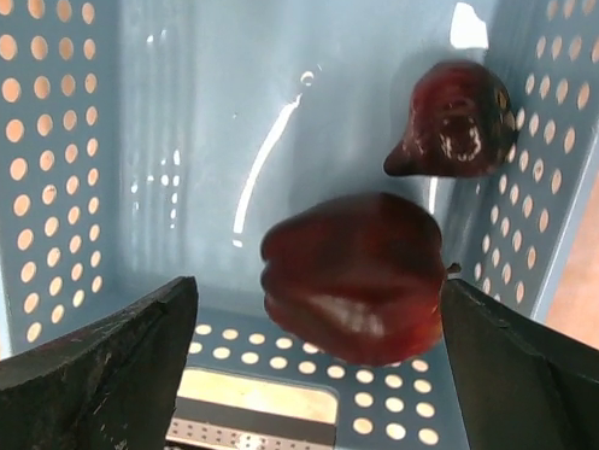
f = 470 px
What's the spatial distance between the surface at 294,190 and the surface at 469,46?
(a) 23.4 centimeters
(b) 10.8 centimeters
(b) 10.8 centimeters

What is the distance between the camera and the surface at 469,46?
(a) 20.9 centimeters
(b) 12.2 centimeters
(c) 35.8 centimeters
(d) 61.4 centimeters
(a) 20.9 centimeters

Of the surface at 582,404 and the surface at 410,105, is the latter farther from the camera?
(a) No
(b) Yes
(b) Yes

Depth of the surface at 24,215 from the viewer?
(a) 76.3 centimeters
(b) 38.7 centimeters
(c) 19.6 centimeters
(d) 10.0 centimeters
(c) 19.6 centimeters

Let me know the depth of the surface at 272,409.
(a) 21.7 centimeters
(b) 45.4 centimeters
(a) 21.7 centimeters

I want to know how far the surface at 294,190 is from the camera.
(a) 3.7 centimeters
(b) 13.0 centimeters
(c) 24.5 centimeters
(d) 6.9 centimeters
(c) 24.5 centimeters

